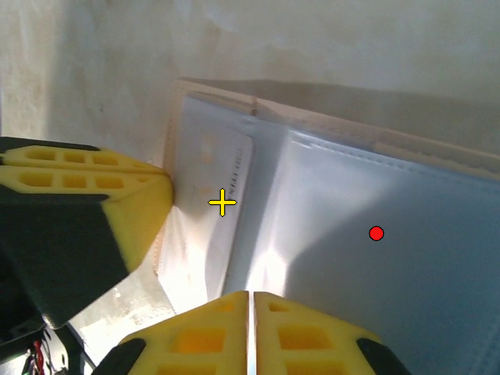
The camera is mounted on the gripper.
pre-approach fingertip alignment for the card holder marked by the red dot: Right: 4 centimetres and up: 2 centimetres.
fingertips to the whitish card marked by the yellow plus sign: 5 centimetres.
